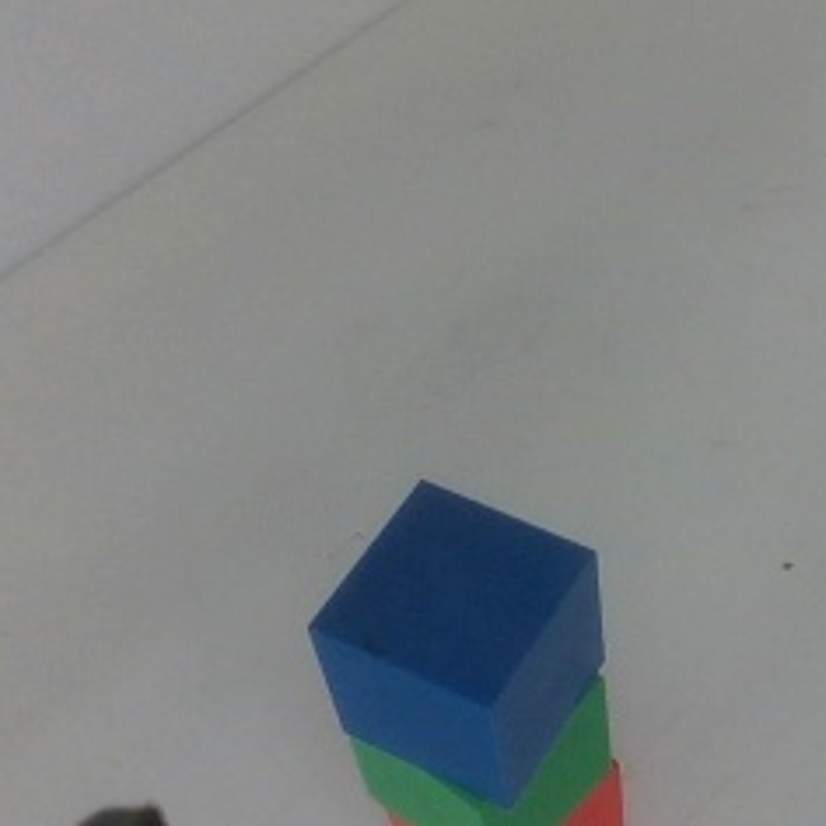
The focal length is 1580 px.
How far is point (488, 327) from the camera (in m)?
0.657
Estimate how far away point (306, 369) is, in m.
0.651
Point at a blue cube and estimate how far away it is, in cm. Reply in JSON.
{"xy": [460, 621], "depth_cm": 37.8}
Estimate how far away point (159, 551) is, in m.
0.600
